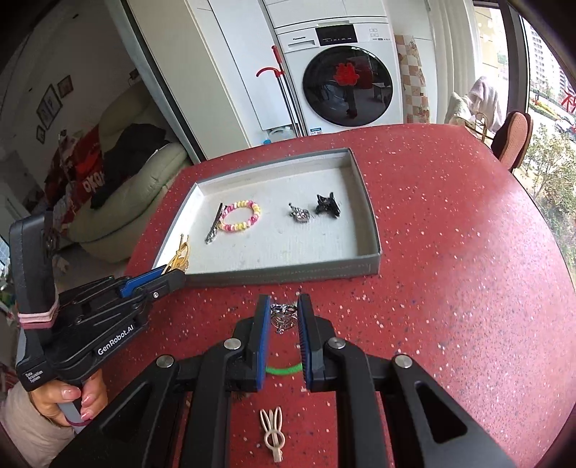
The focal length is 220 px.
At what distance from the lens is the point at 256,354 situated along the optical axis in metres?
0.069

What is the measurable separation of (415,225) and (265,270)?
189 mm

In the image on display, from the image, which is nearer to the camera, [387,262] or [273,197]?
[387,262]

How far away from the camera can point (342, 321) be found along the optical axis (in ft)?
0.654

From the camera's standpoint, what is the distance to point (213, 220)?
13.90 inches

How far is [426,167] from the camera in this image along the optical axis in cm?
29.4

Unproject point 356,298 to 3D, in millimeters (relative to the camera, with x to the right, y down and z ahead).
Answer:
(75, 53, 210)

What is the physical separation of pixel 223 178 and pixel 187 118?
80.5cm

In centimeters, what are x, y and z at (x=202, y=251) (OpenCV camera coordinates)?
(-11.9, 0.8, 31.5)

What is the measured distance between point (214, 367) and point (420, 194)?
31.8 cm

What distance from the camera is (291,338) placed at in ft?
0.668

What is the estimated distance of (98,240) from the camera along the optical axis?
103.1 centimetres

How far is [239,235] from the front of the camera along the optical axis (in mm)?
309

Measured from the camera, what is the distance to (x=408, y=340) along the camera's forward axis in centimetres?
16.6

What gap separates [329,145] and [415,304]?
342 mm

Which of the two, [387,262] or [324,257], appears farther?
[324,257]

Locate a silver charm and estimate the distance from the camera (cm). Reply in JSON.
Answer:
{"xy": [282, 316], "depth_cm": 12.2}

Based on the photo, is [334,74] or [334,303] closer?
[334,303]
